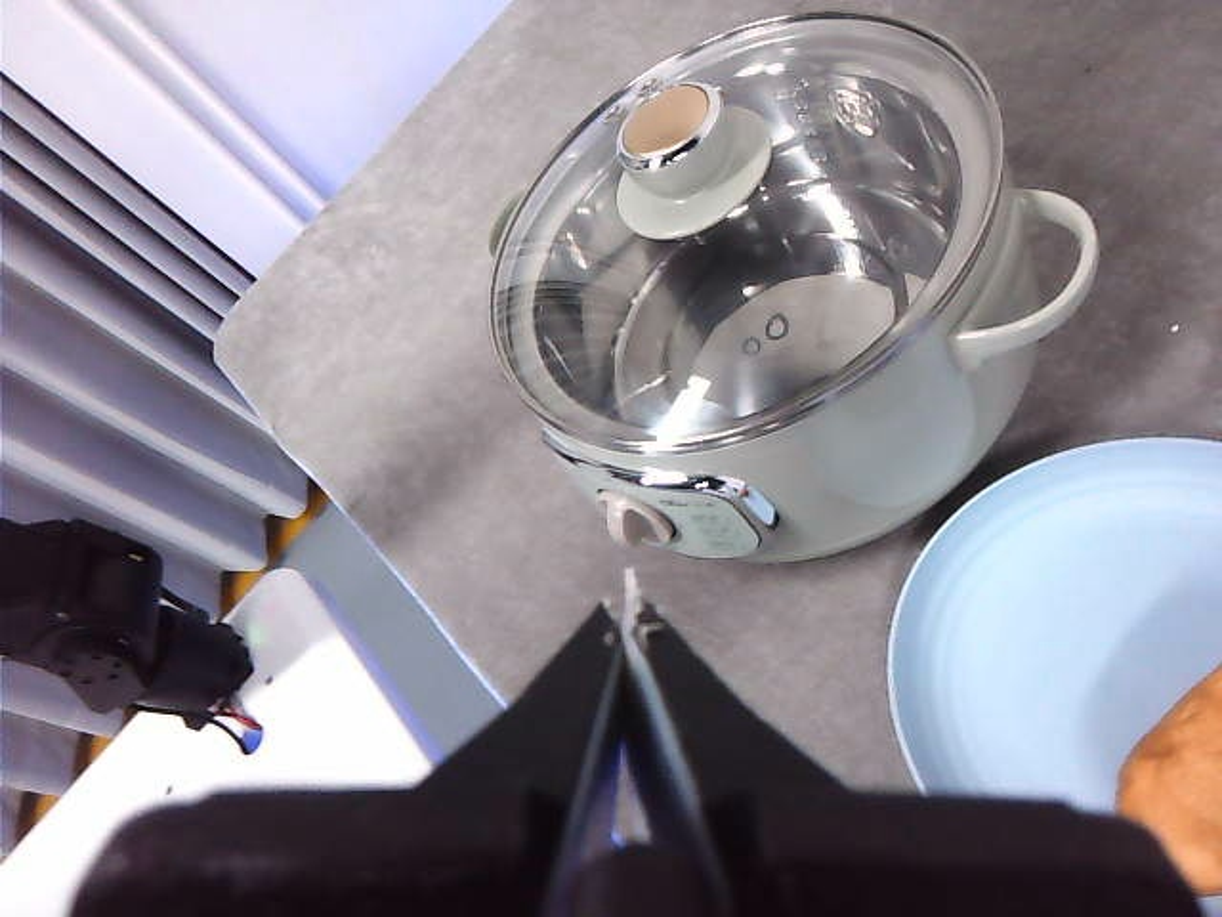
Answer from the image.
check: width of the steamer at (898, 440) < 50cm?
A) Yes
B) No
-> A)
